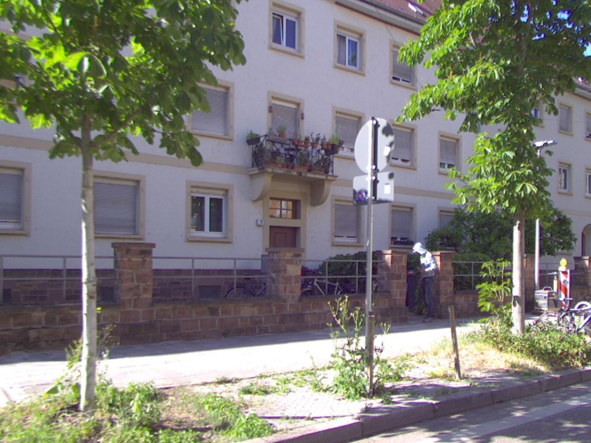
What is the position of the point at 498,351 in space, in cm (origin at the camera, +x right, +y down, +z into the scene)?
(289, 176, 758)

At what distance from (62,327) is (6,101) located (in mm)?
4279

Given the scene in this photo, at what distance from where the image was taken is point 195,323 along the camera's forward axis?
9.48 metres

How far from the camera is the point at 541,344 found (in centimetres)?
769

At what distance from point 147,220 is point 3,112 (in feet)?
34.5

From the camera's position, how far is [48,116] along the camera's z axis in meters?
4.86

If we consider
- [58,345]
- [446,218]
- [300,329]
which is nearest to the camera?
[58,345]

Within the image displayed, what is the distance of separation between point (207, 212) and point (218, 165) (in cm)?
138

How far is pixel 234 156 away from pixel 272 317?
770 centimetres

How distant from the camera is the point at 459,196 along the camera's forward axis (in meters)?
8.55

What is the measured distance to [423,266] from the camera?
489 inches

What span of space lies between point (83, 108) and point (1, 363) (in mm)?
4125

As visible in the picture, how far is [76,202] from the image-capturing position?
47.3ft

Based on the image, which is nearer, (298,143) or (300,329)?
(300,329)

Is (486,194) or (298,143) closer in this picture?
(486,194)

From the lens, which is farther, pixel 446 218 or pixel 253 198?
pixel 446 218

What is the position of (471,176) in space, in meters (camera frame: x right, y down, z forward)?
(2.84, -0.70, 8.78)

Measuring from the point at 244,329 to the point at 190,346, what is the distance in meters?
1.45

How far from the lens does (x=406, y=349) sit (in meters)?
8.64

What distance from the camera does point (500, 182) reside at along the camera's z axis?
327 inches

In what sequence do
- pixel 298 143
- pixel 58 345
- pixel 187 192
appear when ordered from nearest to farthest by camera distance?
pixel 58 345 → pixel 187 192 → pixel 298 143

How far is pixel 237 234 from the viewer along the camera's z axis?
1688 cm

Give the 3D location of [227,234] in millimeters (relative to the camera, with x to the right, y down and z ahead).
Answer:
(-2045, 388, 16815)
